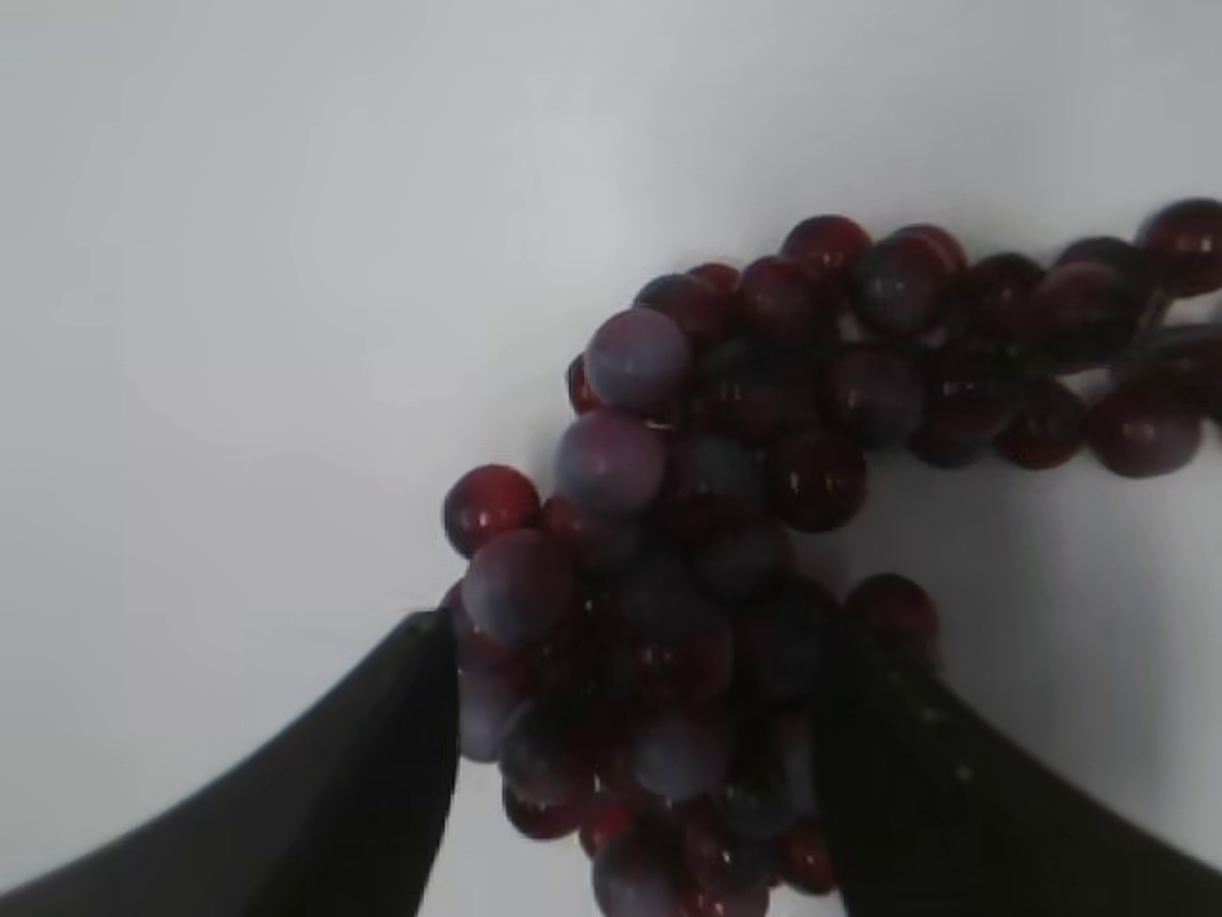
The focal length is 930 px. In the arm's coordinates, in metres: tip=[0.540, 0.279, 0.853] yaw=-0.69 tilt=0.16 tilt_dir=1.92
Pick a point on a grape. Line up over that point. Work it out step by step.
Grape: pixel (726, 575)
Going straight down, the gripper lands at: (661, 565)
Offset right in the image: about 0.011 m
Offset up in the image: about 0.001 m
Image right, in the arm's axes = (cos(yaw), sin(yaw)) = (cos(-0.69), sin(-0.69)) = (0.771, -0.637)
Image up, in the arm's axes = (-sin(yaw), cos(yaw)) = (0.637, 0.771)
Move = offset right * image right + offset up * image up = 0.011 * (0.771, -0.637) + 0.001 * (0.637, 0.771) = (0.009, -0.006) m
New position = tip + move = (0.540, 0.279) + (0.009, -0.006) = (0.549, 0.273) m
Length of the move = sqrt(0.009^2 + (-0.006)^2) = 0.011 m
Lined up before moving (within 0.02 m)? 0.011 < 0.02, so yes
